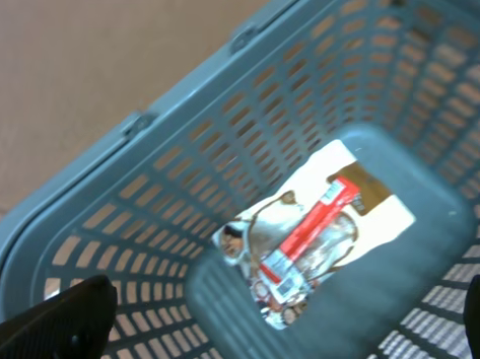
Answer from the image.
Which side of the fingers is the basket located at (453, 81) on, and how far over?

Right 16.1cm.

Which side of the fingers is the white barcode label located at (336, 188) on, and how far over?

Right 6.7cm.

Estimate how much forward motion is left before the fingertips draw level with the basket located at (453, 81).

25.1cm.

What's the range from the camera to the white barcode label located at (336, 188)?

42.7cm.

In the end effector frame, what up/down move lines me up with the basket located at (453, 81)?

Up 1.7cm.

